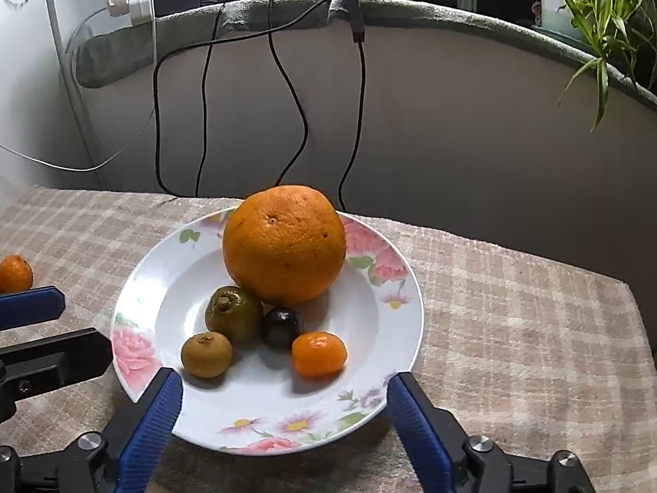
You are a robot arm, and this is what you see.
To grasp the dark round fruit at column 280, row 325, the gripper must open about 20 millimetres.
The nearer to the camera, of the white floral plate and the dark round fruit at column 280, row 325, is the white floral plate.
